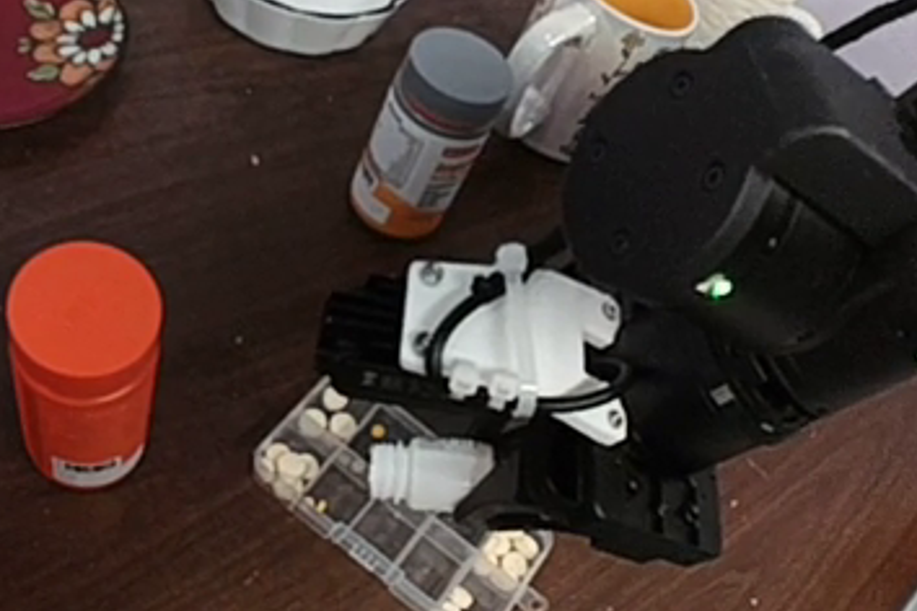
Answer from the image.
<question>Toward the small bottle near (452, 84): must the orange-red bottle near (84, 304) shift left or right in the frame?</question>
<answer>right</answer>
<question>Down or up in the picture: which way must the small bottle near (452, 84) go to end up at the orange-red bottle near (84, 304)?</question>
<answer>down</answer>
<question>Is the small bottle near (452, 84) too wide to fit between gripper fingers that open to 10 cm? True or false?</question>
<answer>false</answer>
